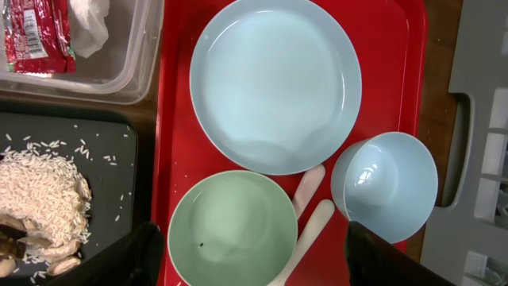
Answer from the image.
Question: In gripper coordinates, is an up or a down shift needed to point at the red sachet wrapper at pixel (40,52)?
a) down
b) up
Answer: b) up

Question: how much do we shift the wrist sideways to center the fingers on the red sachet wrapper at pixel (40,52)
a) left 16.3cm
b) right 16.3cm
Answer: a) left 16.3cm

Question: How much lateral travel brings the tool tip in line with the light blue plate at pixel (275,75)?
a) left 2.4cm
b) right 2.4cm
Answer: b) right 2.4cm

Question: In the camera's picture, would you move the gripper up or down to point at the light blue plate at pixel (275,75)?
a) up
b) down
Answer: a) up

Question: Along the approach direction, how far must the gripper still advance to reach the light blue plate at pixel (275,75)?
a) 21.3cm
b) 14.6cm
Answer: a) 21.3cm

